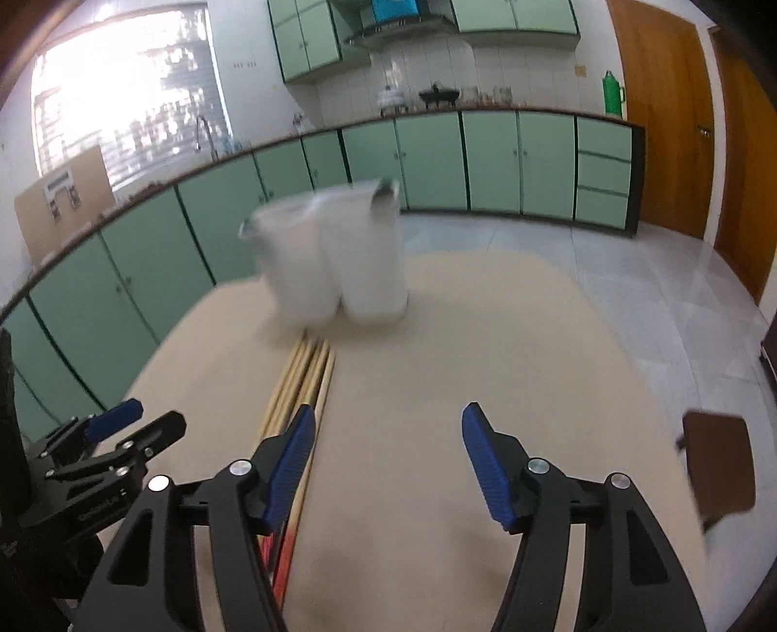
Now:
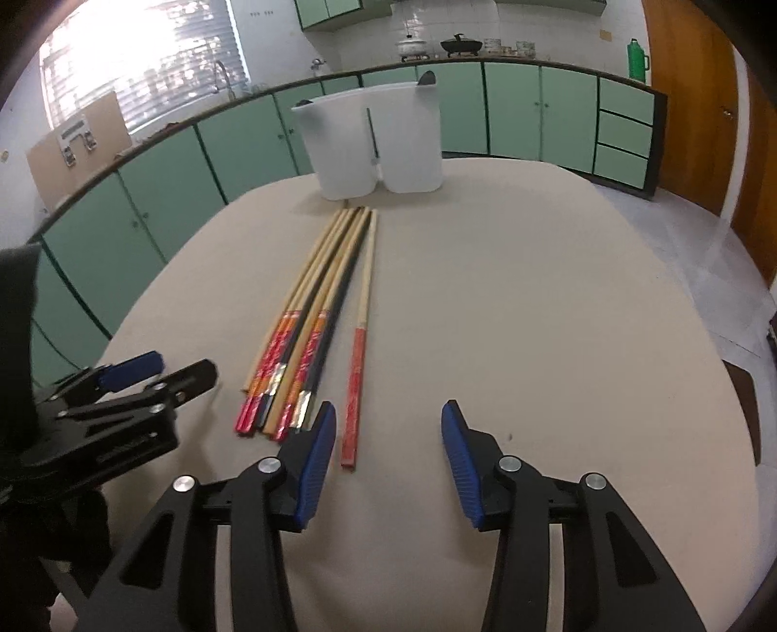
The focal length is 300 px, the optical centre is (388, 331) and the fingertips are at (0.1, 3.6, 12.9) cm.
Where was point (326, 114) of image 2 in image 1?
[278, 243]
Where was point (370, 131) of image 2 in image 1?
[325, 257]
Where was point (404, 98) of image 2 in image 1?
[358, 222]
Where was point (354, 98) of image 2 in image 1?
[306, 225]
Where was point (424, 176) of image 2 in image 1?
[384, 300]
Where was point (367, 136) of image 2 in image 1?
[323, 262]
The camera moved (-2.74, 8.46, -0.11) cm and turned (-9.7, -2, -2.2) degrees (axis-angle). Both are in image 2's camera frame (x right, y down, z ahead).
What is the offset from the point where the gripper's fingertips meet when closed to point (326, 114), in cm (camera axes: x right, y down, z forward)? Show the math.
Same point in image 1: (278, 243)
Lens distortion: too large to triangulate
Estimated depth ≈ 22.6 cm
Right of the camera ≈ -6.0 cm
Down from the camera ≈ -20.8 cm
Offset = (right, down, depth) - fingertips = (-6.0, -20.8, 22.6) - (0.1, 3.6, 12.9) = (-6.1, -24.4, 9.7) cm
Would the fingertips close on that exact spot? no
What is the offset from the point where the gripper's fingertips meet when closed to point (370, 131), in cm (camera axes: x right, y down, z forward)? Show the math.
Same point in image 1: (325, 257)
Lens distortion: too large to triangulate
Estimated depth ≈ 25.2 cm
Right of the camera ≈ -1.8 cm
Down from the camera ≈ -20.1 cm
Offset = (right, down, depth) - fingertips = (-1.8, -20.1, 25.2) - (0.1, 3.6, 12.9) = (-1.9, -23.7, 12.3) cm
Would the fingertips close on that exact spot? no
